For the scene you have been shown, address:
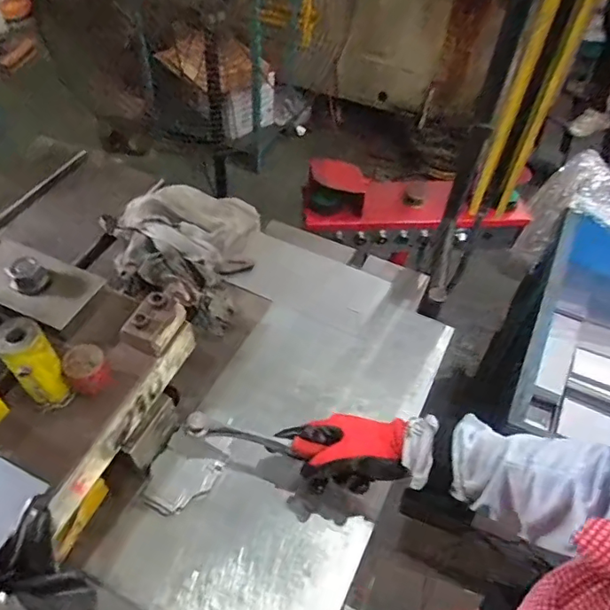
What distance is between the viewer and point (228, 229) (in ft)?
2.766

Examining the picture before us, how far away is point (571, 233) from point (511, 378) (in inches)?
17.90

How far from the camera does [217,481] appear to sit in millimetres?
600

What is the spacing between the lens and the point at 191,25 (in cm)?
129.7

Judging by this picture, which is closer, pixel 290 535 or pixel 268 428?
pixel 290 535

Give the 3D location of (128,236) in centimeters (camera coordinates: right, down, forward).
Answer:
(-29.9, -11.6, 87.3)

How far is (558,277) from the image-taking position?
155.6 cm

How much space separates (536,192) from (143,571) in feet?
4.622

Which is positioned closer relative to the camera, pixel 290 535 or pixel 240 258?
pixel 290 535

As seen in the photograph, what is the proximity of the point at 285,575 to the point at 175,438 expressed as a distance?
0.201m

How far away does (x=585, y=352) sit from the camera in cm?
151.4

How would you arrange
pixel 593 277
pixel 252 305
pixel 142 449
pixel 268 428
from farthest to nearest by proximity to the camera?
pixel 593 277 → pixel 252 305 → pixel 268 428 → pixel 142 449

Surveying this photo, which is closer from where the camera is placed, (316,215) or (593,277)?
(316,215)

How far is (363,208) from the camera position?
4.187ft

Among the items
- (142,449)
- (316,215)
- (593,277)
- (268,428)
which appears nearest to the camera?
(142,449)

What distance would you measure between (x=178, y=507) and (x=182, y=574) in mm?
67

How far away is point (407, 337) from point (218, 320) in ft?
0.917

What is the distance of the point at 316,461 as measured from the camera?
53.6cm

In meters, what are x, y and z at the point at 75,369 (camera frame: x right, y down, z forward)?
(-0.223, 0.063, 0.503)

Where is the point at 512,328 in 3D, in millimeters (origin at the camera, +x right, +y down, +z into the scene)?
(648, 73, 1610)

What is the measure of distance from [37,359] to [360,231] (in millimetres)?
975

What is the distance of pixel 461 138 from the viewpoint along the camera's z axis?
2.692 metres

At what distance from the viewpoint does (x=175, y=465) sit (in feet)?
1.995
